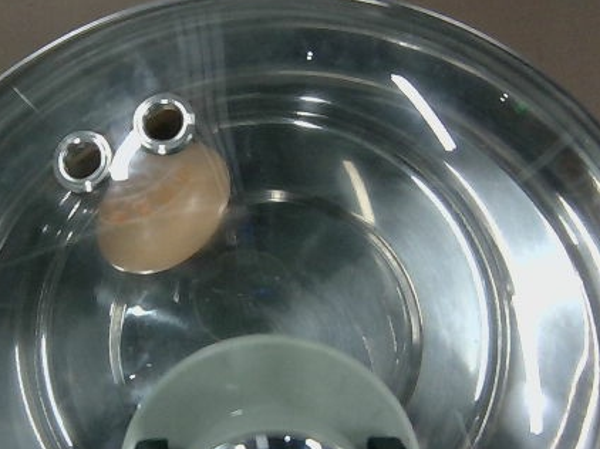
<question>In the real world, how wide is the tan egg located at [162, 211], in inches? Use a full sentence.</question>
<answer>Measured across, the tan egg located at [162, 211] comes to 2.0 inches.</answer>
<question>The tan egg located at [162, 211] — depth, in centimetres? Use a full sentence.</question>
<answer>The distance from the camera to the tan egg located at [162, 211] is 25.1 centimetres.</answer>
